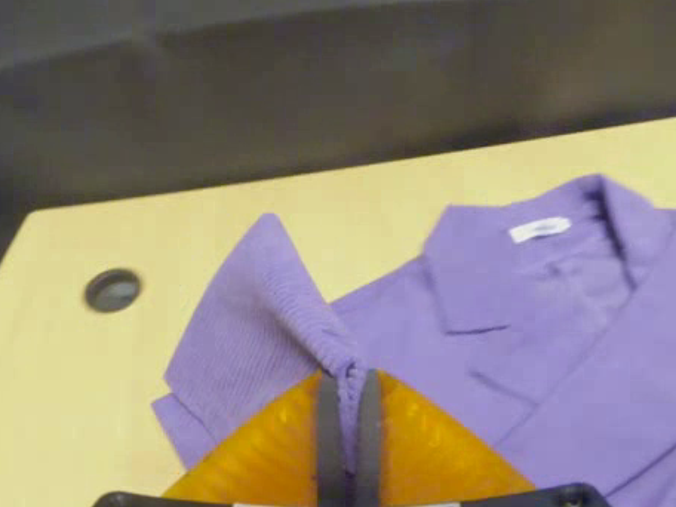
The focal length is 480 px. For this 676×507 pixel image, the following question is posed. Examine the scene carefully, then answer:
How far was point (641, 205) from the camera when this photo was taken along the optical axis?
360 millimetres

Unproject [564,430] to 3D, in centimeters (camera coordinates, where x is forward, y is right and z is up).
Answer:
(24.5, 13.1, -12.7)

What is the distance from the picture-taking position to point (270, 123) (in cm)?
51.4

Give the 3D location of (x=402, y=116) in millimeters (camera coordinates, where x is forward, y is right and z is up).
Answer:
(521, 75, 178)

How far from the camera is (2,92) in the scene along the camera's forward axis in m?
0.45

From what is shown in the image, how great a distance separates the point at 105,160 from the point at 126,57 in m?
0.15

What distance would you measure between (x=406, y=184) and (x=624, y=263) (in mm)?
236

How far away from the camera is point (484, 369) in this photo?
29.1 cm

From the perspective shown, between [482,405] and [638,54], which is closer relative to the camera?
[482,405]

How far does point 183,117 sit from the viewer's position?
49.8 cm

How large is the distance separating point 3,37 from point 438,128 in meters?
0.55

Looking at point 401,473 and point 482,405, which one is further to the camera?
point 482,405

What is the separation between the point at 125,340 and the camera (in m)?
0.34

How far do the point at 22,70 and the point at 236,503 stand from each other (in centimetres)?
58.4

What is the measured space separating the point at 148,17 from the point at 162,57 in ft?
0.17

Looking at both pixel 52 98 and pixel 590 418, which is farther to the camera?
pixel 52 98

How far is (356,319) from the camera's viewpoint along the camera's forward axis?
1.107 feet

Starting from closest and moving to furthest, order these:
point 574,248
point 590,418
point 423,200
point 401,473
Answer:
point 401,473 → point 590,418 → point 574,248 → point 423,200

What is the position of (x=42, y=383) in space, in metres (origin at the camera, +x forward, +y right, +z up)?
(0.299, -0.220, -0.123)

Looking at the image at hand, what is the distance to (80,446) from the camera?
0.837ft

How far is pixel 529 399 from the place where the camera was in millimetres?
268

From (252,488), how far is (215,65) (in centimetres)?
47.9

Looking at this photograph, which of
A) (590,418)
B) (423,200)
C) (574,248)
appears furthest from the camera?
(423,200)
